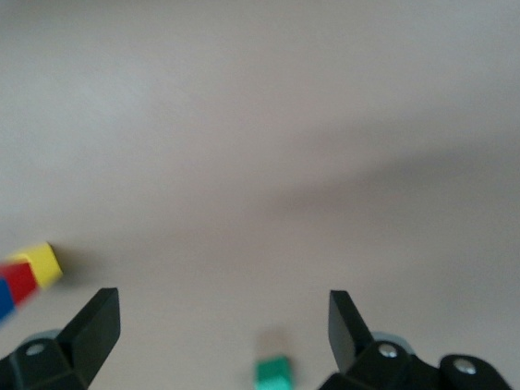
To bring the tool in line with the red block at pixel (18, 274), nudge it left.
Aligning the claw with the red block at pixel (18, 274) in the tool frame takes 285 mm left and 109 mm down.
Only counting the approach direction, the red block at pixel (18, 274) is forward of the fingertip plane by 283 mm.
